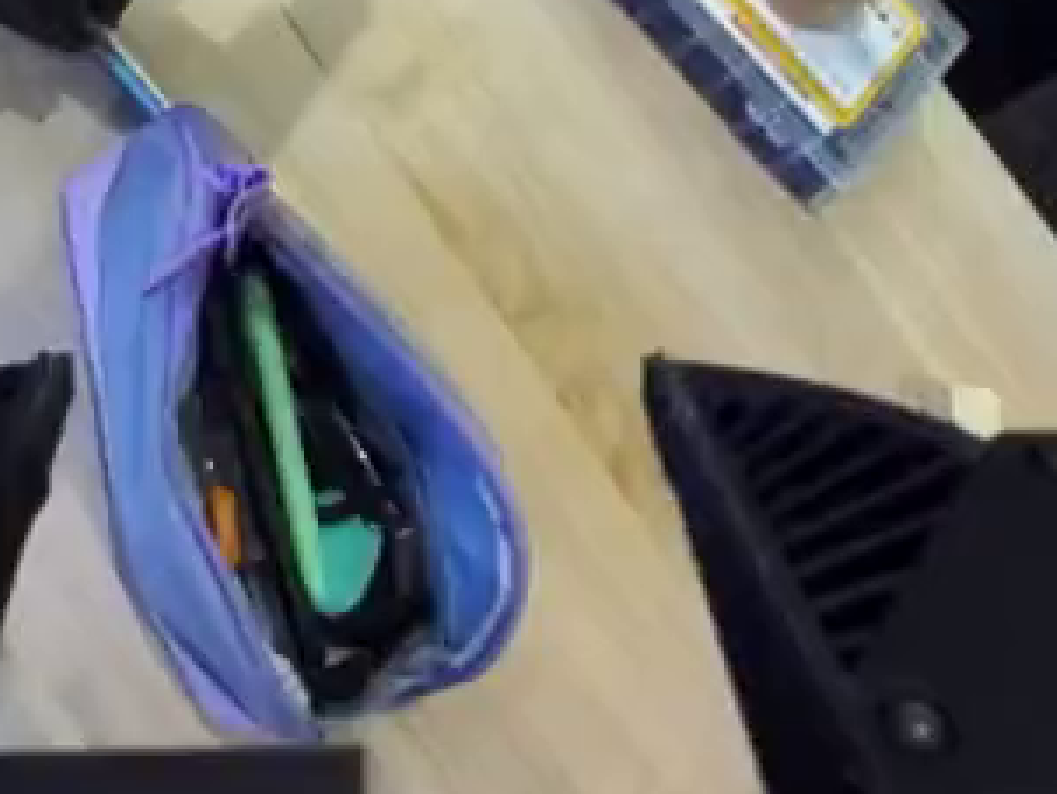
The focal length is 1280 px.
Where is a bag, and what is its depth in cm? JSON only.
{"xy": [180, 222], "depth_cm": 39.0}
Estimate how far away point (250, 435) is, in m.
0.434
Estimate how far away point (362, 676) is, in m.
0.430
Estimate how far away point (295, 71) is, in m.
0.532
